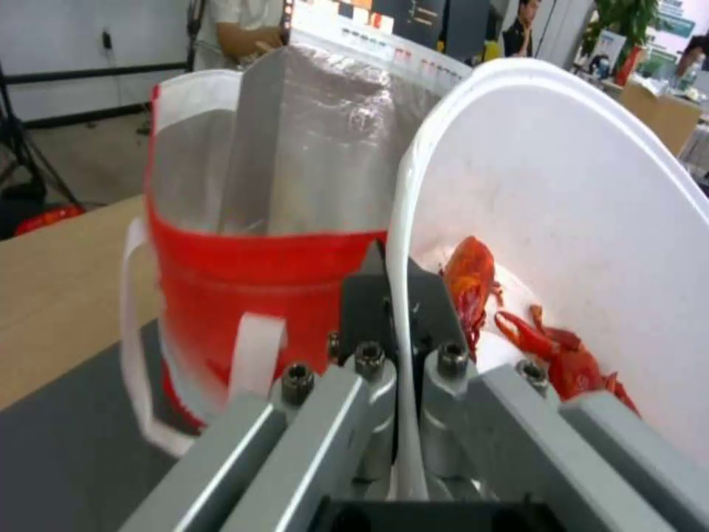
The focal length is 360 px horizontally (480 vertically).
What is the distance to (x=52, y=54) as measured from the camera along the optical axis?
221.4cm

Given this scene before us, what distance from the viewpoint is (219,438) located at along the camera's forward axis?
76mm

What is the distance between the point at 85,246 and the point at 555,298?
0.663 meters

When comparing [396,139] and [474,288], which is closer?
[474,288]

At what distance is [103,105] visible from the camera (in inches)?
98.03

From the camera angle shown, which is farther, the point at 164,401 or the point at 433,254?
the point at 164,401

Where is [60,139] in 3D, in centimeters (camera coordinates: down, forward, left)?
(-61.1, 224.5, 184.5)

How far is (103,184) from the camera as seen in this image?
80.78 inches

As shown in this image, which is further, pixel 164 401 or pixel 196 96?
pixel 164 401

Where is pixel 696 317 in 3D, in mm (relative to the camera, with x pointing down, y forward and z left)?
(20, 188, -182)

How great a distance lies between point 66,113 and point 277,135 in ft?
8.799

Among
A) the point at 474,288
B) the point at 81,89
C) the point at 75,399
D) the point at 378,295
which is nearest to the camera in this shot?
the point at 378,295

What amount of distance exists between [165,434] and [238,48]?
1688 mm

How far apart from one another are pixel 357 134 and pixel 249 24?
1691 mm

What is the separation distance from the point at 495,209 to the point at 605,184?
0.191 feet

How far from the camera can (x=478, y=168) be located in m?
0.199

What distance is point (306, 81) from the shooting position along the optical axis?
0.427 meters

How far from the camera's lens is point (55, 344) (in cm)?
45.5

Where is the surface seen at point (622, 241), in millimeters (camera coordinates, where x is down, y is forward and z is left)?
(-12, 203, -153)

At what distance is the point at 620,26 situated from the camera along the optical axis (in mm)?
3722

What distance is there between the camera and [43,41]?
215.8 cm

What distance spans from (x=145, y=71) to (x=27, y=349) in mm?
2734

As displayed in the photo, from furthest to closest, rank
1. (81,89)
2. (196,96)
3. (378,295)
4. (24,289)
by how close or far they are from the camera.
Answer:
(81,89)
(24,289)
(196,96)
(378,295)
